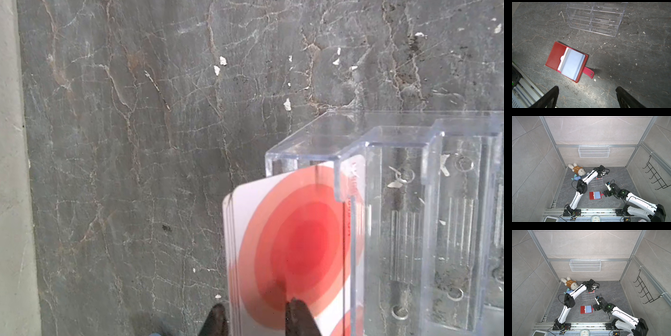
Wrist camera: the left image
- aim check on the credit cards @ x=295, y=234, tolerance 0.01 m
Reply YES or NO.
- NO.
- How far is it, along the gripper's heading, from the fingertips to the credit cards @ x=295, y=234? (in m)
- Around 0.019 m.
